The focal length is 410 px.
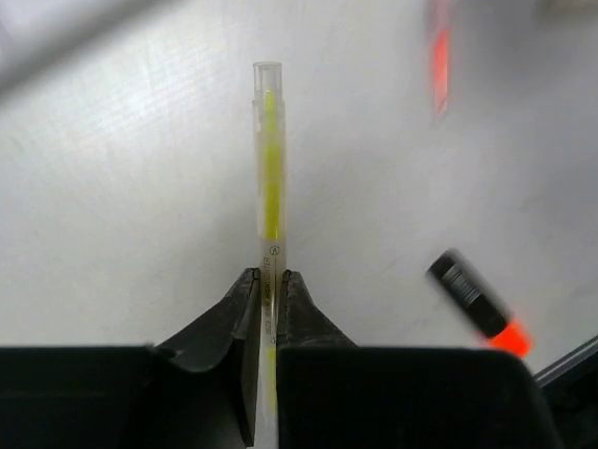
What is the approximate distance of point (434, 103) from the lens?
28.1 cm

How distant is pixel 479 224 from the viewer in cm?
30.5

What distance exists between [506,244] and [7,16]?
0.352 metres

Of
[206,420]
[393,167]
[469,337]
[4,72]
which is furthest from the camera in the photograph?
[469,337]

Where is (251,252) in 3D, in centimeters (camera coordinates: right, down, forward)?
(-3.1, 1.9, 27.0)

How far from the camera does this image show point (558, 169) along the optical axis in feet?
1.023

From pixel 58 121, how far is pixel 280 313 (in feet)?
0.670

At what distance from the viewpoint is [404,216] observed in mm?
291

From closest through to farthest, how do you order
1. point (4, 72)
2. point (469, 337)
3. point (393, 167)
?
point (4, 72) → point (393, 167) → point (469, 337)

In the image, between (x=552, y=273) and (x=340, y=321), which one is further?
(x=552, y=273)

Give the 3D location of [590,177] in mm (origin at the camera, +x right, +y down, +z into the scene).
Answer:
(225, -36, 319)

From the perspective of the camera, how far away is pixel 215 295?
0.886 feet

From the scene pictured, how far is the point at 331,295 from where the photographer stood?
28.9cm

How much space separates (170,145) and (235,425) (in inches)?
8.23

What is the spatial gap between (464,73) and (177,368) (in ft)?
0.970

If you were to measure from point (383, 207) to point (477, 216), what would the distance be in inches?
2.95

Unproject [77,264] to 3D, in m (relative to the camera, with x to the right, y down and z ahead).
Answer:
(-0.137, 0.024, 0.247)

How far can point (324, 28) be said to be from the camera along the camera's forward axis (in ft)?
0.841

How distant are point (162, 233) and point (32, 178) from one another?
8.0 cm

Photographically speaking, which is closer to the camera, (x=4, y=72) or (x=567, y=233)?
(x=4, y=72)

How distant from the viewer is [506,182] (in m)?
0.304

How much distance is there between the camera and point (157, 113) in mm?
243

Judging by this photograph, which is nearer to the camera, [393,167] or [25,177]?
[25,177]
